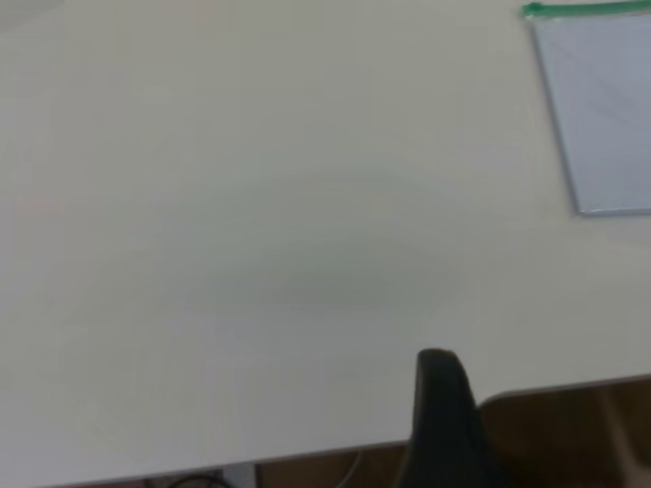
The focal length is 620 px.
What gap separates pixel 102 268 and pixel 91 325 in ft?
0.162

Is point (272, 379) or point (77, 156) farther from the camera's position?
point (77, 156)

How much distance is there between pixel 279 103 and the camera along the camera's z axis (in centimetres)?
58.1

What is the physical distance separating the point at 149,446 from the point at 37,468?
0.267 feet

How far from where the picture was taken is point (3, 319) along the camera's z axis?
50.5 cm

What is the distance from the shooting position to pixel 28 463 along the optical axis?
45.7cm

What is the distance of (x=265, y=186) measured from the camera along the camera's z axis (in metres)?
0.544

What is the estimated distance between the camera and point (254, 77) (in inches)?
23.41

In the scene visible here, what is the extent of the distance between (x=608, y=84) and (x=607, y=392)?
29.4 centimetres

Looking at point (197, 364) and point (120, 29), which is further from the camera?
point (120, 29)

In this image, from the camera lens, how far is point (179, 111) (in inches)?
22.96

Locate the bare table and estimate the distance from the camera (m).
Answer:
(255, 255), 0.517 m

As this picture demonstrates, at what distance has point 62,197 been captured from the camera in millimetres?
550

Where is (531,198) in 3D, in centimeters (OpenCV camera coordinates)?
(16.7, -4.4, 52.4)

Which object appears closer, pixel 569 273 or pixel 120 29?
pixel 569 273

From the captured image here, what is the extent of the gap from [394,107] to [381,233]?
0.130 meters

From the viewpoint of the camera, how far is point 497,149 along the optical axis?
21.51 inches

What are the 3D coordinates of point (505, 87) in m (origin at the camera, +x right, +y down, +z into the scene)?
(0.157, -0.150, 0.572)
